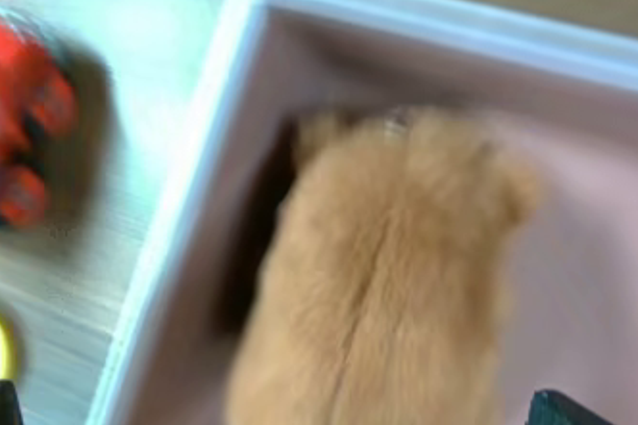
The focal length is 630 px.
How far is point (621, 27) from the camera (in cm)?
21.0
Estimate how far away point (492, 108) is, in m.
0.209
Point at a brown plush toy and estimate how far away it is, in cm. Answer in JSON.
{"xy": [375, 302], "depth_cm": 14.1}
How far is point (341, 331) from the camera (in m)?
0.142
